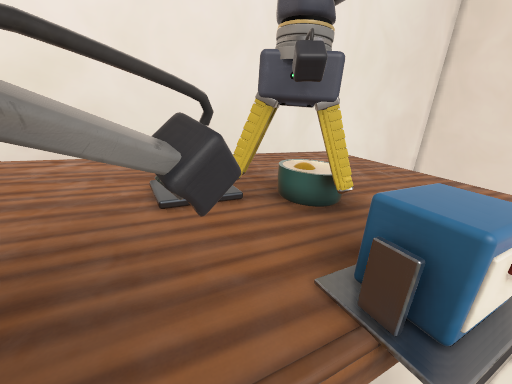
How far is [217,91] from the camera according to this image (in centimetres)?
90.8

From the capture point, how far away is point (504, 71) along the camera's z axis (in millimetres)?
1276

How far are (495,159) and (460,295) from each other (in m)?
1.718

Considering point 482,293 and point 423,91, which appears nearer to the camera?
point 482,293

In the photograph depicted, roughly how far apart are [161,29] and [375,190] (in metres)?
0.785

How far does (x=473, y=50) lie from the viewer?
137.6cm

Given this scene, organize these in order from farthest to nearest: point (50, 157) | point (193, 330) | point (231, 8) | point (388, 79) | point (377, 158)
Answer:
point (377, 158) → point (388, 79) → point (231, 8) → point (50, 157) → point (193, 330)

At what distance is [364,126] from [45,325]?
1.465 m

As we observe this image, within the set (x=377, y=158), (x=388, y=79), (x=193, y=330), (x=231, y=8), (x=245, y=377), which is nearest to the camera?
(x=245, y=377)

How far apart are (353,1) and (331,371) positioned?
4.472 ft

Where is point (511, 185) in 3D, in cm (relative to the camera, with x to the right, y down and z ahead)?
(134.9, -3.4, 129.7)

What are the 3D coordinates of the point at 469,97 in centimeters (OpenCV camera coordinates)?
(122.8, -54.3, 141.2)

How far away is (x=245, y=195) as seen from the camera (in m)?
0.388

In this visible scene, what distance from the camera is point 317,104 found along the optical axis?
272 millimetres

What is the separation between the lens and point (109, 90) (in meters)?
0.752

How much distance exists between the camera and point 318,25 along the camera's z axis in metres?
0.246

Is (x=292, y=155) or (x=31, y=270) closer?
(x=31, y=270)

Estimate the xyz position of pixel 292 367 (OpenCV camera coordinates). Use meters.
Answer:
(0.020, 0.095, 0.132)

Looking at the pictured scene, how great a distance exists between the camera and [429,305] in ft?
0.481

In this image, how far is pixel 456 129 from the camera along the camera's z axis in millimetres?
1481

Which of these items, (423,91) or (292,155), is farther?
(423,91)

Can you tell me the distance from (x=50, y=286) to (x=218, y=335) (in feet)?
0.430

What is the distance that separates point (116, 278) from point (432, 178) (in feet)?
2.198
